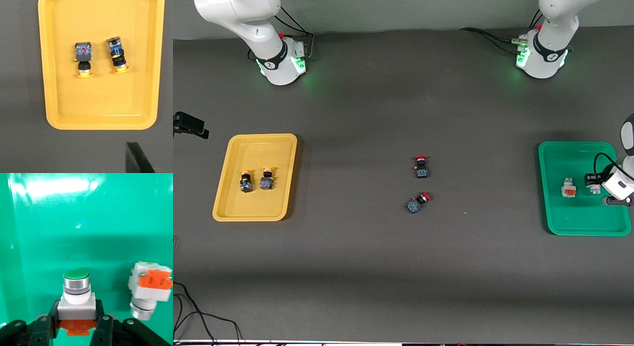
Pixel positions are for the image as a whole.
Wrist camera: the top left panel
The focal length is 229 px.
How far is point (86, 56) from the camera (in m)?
0.512
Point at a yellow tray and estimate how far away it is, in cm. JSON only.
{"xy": [68, 45], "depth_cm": 53.8}
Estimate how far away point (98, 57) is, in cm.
54.1
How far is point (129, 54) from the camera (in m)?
0.533
